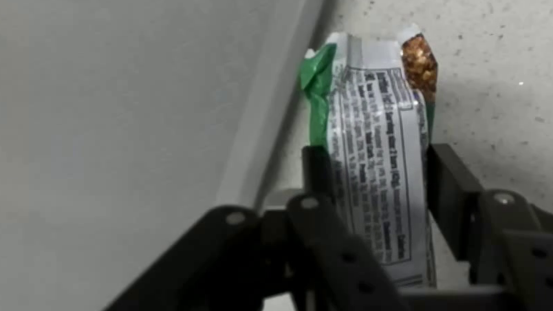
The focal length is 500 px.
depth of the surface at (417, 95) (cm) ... 16.0
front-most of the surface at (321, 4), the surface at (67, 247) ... surface at (321, 4)
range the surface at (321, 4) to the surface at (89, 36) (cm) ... 11.8
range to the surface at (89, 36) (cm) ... 25.0
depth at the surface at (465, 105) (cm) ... 24.7
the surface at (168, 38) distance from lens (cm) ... 24.7
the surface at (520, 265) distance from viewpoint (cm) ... 9.3
